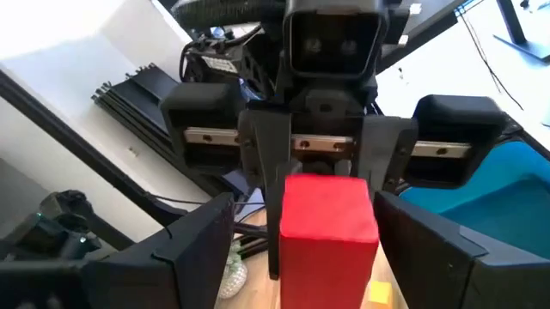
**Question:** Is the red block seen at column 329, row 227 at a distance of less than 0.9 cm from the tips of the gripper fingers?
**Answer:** no

